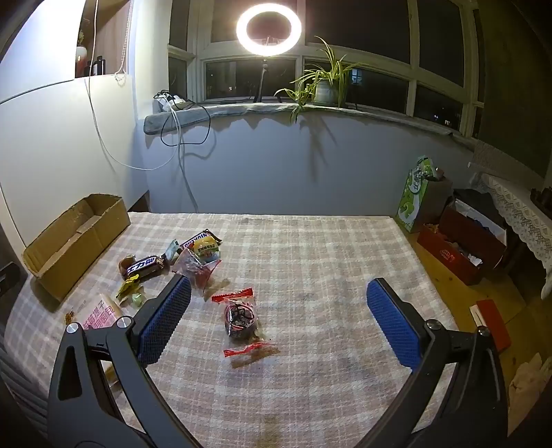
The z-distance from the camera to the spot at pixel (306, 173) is 78.9 centimeters.
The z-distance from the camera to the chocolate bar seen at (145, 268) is 27.2 centimeters.
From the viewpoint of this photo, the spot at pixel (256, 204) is 86.1 centimeters away.
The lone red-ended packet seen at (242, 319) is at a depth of 21.0 centimeters.
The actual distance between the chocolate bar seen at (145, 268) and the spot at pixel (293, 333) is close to 23.2 centimeters.
